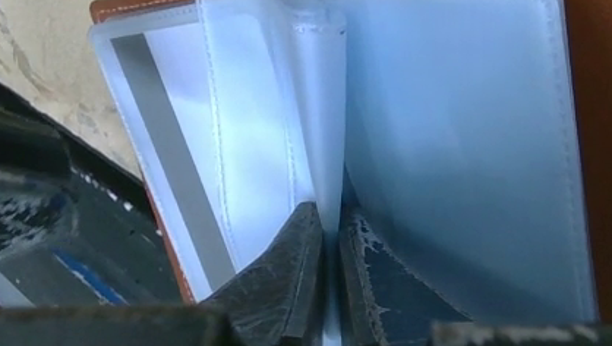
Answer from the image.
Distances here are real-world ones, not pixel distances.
**Question:** Can you estimate how far pixel x=437, y=298 is from pixel x=494, y=276?
**Answer:** About 2.6 centimetres

**Question:** What's the depth of pixel x=558, y=179 in this frame?
**Answer:** About 9.2 centimetres

**Question:** How much distance separates the camera from pixel x=336, y=257?
**Answer:** About 12.0 centimetres

